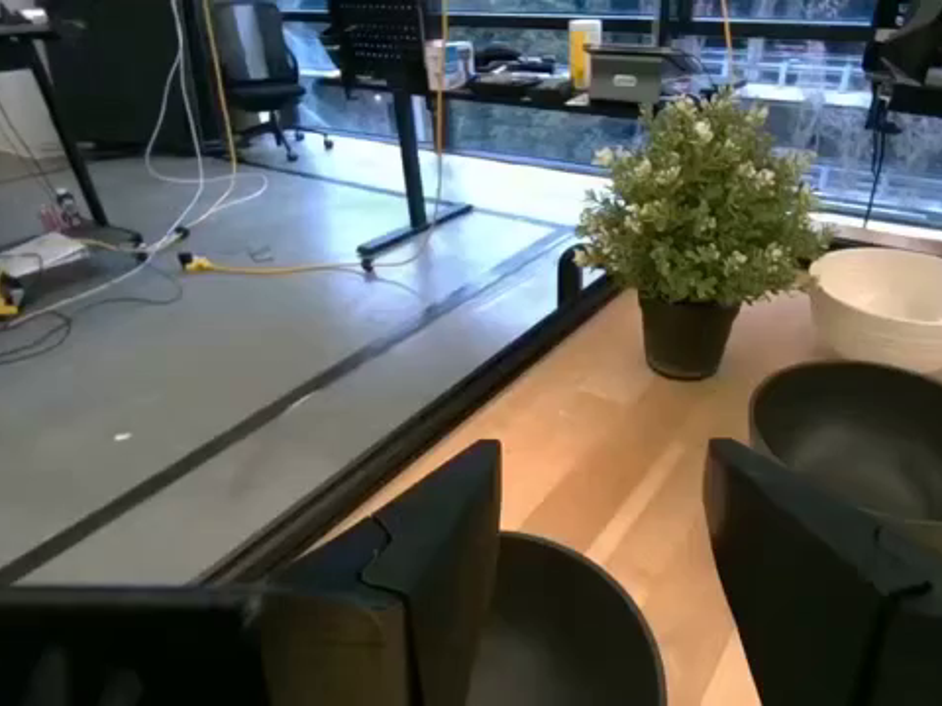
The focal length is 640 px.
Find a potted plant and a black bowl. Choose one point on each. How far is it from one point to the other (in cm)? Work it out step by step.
Potted plant: pixel (697, 232), depth: about 43.8 cm
Black bowl: pixel (889, 440), depth: about 43.2 cm
Difference across the image: about 19.4 cm
Depth difference = 43.8 - 43.2 = 0.6 cm
Straight-line distance = sqrt(difference across the image^2 + depth difference^2) = sqrt(19.4^2 + 0.6^2) = 19.4 cm
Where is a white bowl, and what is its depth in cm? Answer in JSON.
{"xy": [917, 324], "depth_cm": 47.6}
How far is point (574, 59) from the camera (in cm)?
210.3
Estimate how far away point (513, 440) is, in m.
0.49
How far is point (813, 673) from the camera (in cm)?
7.1
